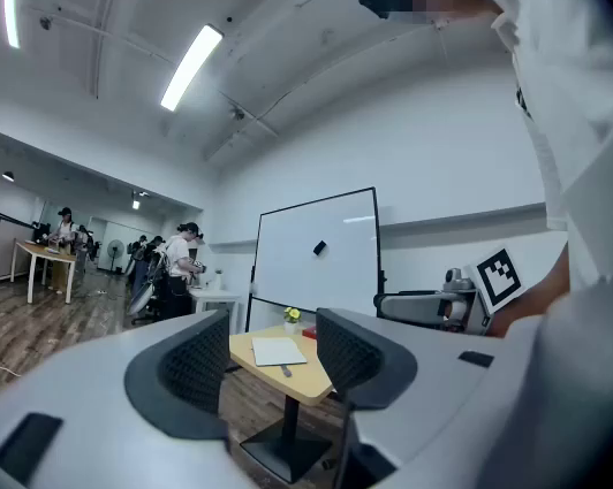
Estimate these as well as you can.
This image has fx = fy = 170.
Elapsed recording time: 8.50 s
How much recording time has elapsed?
The elapsed recording time is 8.50 s.

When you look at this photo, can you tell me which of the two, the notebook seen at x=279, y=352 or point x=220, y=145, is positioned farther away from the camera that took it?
Point x=220, y=145

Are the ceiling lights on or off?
Switched on

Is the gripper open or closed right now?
The gripper is open, with a gap between its two fingers.

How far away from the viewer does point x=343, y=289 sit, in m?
~1.21m

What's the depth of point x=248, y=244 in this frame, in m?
~2.46m

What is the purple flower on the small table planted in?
The flower is yellow, in a white pot

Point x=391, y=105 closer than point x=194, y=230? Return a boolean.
True

